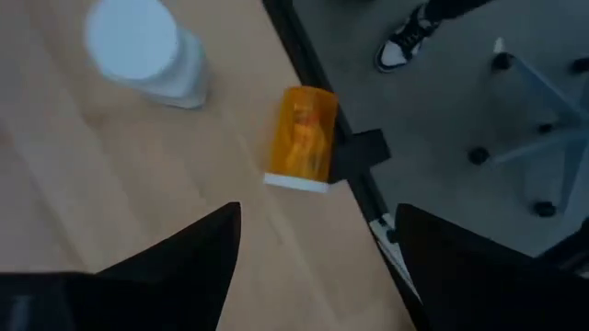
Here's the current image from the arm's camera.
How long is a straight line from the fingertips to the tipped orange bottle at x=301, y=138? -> 98 millimeters
